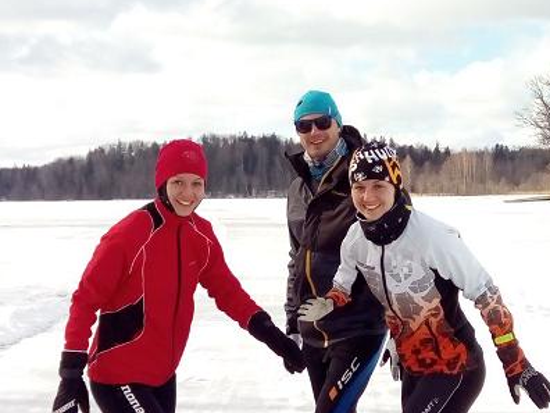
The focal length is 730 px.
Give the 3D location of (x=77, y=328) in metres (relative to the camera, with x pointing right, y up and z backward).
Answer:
(-0.72, -0.45, -2.74)

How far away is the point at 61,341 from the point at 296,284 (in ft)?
15.7

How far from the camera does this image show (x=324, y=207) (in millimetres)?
3258

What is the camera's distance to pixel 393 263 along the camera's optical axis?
2833 mm

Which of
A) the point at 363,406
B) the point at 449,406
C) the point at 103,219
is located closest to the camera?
the point at 449,406

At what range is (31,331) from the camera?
8172 mm

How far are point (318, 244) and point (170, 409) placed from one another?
3.05ft

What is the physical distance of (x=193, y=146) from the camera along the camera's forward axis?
10.1ft

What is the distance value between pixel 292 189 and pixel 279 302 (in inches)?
242

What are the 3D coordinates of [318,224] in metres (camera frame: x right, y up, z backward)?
(0.20, -0.08, -3.25)

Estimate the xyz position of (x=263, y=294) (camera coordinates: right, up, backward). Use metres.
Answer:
(-0.16, -1.24, -10.43)

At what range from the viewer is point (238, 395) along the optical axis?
5334 millimetres

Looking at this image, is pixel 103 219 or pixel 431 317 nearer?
pixel 431 317

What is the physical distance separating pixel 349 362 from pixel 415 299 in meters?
0.47

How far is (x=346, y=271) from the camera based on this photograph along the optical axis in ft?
9.88

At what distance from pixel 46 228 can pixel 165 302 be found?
2784 cm

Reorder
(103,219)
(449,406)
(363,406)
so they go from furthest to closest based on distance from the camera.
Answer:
(103,219) → (363,406) → (449,406)

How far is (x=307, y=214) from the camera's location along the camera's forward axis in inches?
131

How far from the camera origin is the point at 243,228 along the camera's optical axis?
2687cm

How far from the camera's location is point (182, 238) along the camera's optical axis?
9.82ft

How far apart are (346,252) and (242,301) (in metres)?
0.64

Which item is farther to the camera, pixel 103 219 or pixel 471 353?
pixel 103 219
